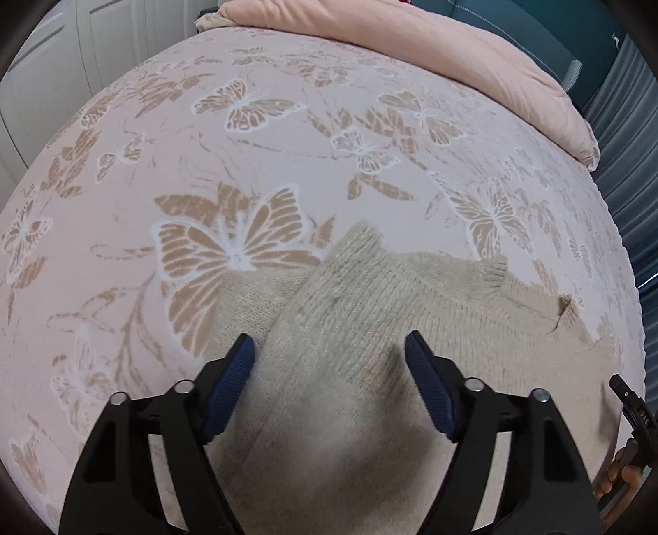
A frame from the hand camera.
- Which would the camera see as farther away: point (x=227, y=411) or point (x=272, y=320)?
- Looking at point (x=227, y=411) and point (x=272, y=320), the one further back is point (x=272, y=320).
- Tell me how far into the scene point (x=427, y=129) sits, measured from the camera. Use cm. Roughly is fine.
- From where the picture was taken, point (x=427, y=129) is about 30 centimeters away.
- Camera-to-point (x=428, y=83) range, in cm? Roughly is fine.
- Point (x=428, y=83) sits 43 centimeters from the camera.
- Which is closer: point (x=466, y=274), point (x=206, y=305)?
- Depth-wise, of point (x=466, y=274) and point (x=206, y=305), the nearer is point (x=206, y=305).
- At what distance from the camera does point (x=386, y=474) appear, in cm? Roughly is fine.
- Point (x=386, y=474) lies at roughly 11 centimeters from the camera.
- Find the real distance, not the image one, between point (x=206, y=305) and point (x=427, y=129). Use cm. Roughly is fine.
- The distance of point (x=206, y=305) from point (x=427, y=129) is about 35 centimeters.
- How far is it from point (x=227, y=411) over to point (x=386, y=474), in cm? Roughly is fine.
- A string stretched from point (x=227, y=411) to point (x=386, y=474) would measure 10 centimeters.
